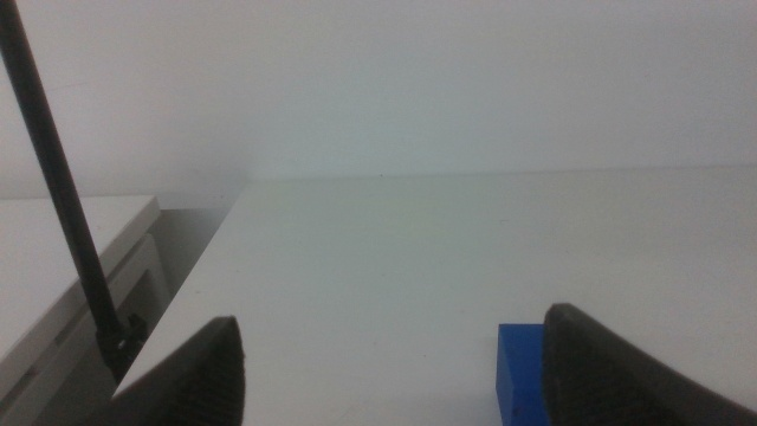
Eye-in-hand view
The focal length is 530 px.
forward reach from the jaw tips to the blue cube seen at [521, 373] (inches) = 4.8
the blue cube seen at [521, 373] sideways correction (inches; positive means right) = +2.7
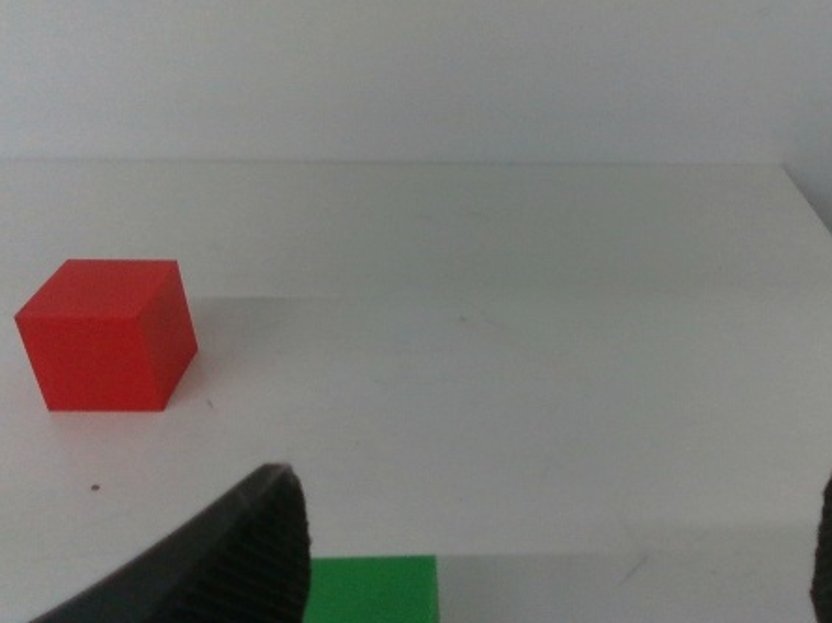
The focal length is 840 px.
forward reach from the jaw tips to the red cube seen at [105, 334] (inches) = 9.0
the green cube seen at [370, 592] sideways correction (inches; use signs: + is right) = -1.8
